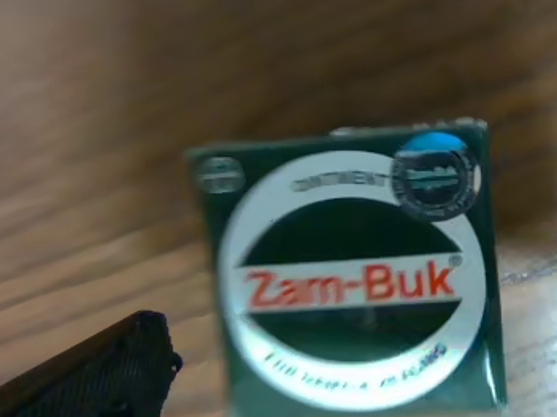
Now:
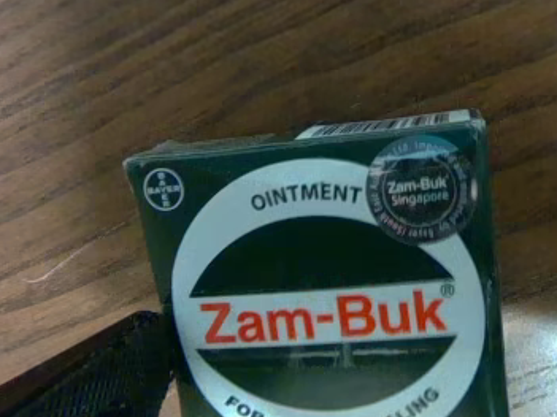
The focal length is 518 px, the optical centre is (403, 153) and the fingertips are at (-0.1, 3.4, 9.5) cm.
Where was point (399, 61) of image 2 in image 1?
[413, 74]
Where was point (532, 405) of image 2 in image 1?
[523, 376]
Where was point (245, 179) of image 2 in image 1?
[287, 167]
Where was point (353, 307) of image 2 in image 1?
[376, 275]
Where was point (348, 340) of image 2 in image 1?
[371, 303]
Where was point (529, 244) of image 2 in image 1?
[522, 233]
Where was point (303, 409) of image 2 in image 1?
[332, 363]
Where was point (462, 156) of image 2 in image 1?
[469, 150]
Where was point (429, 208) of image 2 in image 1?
[441, 192]
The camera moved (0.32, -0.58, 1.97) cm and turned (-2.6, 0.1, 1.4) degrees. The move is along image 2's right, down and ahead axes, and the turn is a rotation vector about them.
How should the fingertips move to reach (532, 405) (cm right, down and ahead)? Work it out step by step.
Match in image 1: (523, 376)
Lens distortion: small
Without the rotation = (523, 376) rotated by (2.6, -0.1, -1.4) degrees = (525, 346)
Parallax in y = 346 − 405 = -59 px
Pixels from centre = 346 − 153 = 193 px
Depth = (focal length × move down − pixels from centre × move ahead) ÷ parallax = (518 × (-0.58) − 193 × 1.97) ÷ (-59) = (-300.44 − 380.21) ÷ (-59) = -680.65 ÷ (-59) = 11.5 cm
Right of the camera = (x − centre x) × depth ÷ focal length = (532 − 403) × 11.5 ÷ 518 = 2.9 cm
Down from the camera = (y − centre y) × depth ÷ focal length = (405 − 153) × 11.5 ÷ 518 = 5.6 cm
Offset = (right, down, depth) − fingertips = (2.9, 5.6, 11.5) − (-0.1, 3.4, 9.5) = (3.0, 2.2, 2.0) cm
Would closing now pinch that exact spot? no
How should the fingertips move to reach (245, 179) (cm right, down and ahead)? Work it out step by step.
Match in image 1: (287, 167)
Lens distortion: small
Without the rotation = (287, 167) rotated by (2.6, -0.1, -1.4) degrees = (286, 146)
Parallax in x = 286 − 245 = 41 px
Pixels from centre = 286 − 403 = -117 px
Depth = (focal length × move right − pixels from centre × move ahead) ÷ parallax = (518 × 0.32 − (-117) × 1.97) ÷ 41 = (165.76 − (-230.49)) ÷ 41 = 396.25 ÷ 41 = 9.7 cm
Right of the camera = (x − centre x) × depth ÷ focal length = (245 − 403) × 9.7 ÷ 518 = -3.0 cm
Down from the camera = (y − centre y) × depth ÷ focal length = (179 − 153) × 9.7 ÷ 518 = 0.5 cm
Offset = (right, down, depth) − fingertips = (-3.0, 0.5, 9.7) − (-0.1, 3.4, 9.5) = (-2.9, -2.9, 0.2) cm
Would closing now pinch that exact spot? no
